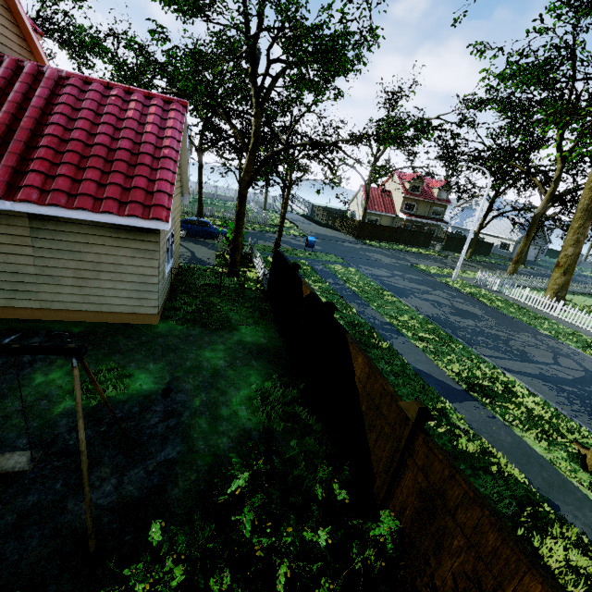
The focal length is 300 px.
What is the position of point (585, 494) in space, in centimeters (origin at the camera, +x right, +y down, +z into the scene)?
(603, 414, 618)

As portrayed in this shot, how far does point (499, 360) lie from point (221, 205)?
40.1 meters

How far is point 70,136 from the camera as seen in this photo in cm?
785

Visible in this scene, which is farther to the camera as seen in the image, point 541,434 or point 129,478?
point 541,434

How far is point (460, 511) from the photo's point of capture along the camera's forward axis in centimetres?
293

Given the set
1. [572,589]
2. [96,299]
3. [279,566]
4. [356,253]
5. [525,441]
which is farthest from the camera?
[356,253]

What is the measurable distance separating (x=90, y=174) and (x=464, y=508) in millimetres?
9736

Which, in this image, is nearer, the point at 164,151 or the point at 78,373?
the point at 78,373

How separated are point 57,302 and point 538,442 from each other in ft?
43.6

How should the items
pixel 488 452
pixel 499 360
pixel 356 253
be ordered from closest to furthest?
pixel 488 452 < pixel 499 360 < pixel 356 253

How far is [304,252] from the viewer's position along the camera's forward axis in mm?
24484

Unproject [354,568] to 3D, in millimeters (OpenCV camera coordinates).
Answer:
(688, 3191, 3467)

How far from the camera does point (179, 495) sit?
4.52 meters

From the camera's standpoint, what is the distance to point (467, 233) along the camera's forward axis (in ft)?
176

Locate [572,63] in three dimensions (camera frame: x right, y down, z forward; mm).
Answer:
(19851, -16726, 21281)

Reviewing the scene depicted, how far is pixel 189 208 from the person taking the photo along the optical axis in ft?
115

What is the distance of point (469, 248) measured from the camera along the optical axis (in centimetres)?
4359

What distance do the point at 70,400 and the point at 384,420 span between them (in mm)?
6017

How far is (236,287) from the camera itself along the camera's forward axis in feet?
44.0

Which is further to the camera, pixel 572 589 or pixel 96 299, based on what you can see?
pixel 96 299

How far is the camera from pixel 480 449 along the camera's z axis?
6527mm

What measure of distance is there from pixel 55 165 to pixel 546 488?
13449mm

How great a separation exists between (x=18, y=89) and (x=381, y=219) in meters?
42.5
